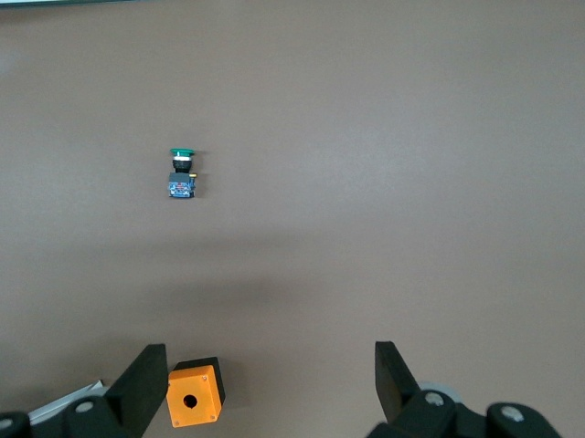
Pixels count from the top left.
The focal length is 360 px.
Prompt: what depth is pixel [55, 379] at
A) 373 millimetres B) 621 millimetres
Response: B)

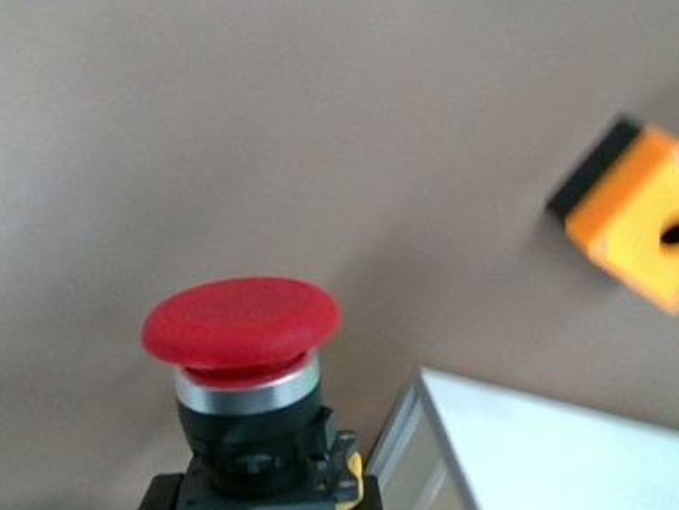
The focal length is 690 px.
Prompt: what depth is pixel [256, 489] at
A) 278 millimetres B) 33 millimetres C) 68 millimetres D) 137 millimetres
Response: D)

